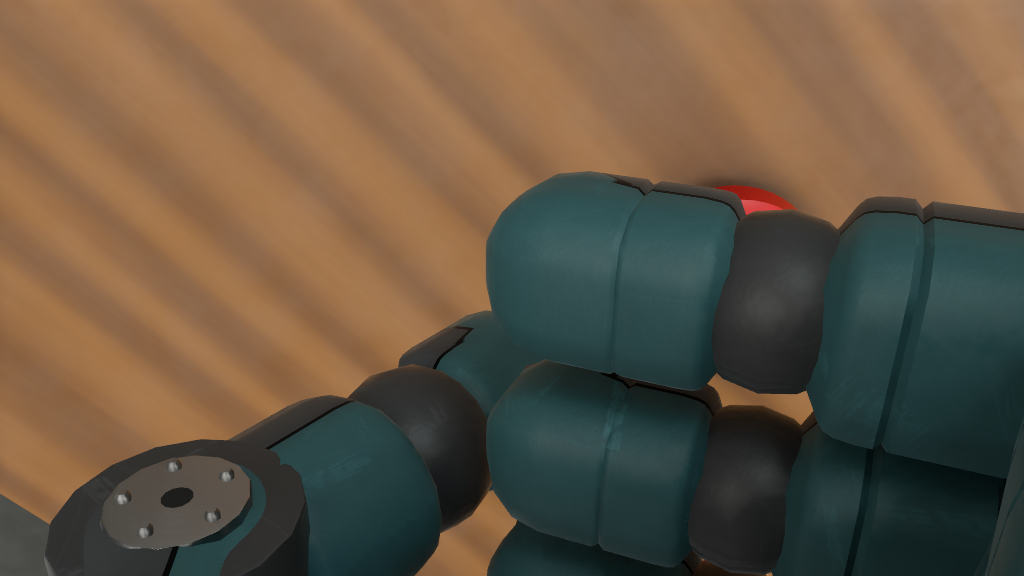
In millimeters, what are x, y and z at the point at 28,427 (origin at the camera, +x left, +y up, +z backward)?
(264, -76, -488)

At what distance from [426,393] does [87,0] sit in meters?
0.333

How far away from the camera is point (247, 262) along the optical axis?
0.448m

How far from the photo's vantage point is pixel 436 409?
0.142 m

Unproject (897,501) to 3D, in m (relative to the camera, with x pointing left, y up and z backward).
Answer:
(-0.044, -0.025, -0.103)

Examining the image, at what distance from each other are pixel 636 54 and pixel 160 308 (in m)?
0.269

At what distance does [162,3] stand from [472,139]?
0.148m

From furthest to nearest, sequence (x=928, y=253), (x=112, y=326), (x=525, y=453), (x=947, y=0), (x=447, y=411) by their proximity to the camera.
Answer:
(x=112, y=326)
(x=947, y=0)
(x=447, y=411)
(x=525, y=453)
(x=928, y=253)

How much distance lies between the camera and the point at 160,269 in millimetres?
448

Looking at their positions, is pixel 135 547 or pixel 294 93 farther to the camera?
pixel 294 93

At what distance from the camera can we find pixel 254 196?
17.02 inches

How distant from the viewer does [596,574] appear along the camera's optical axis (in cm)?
13.1

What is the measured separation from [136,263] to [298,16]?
0.497 ft

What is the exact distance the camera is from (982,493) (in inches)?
3.99

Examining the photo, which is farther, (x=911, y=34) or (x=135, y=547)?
(x=911, y=34)

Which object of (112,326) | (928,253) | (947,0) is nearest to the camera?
(928,253)

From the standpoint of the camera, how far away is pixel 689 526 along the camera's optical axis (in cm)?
11.6

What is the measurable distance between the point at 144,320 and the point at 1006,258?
44.1cm

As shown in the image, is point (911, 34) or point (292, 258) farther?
point (292, 258)

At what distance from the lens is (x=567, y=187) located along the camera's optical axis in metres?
0.112

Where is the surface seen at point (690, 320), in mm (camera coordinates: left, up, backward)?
(-20, -4, -102)

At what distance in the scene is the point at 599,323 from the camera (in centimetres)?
10.7

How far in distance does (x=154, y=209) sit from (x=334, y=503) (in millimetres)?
352
